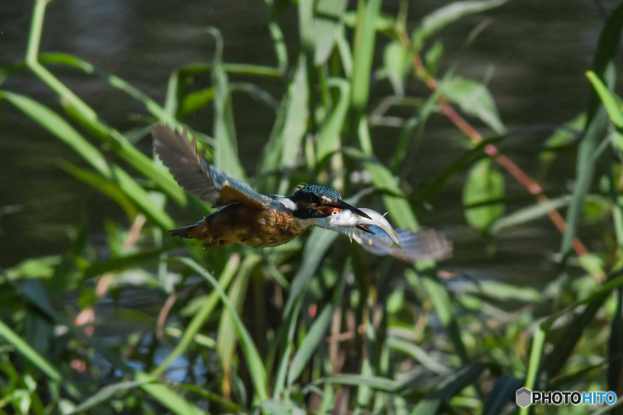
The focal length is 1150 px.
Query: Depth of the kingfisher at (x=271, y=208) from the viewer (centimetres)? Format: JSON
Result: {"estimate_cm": 69.1}
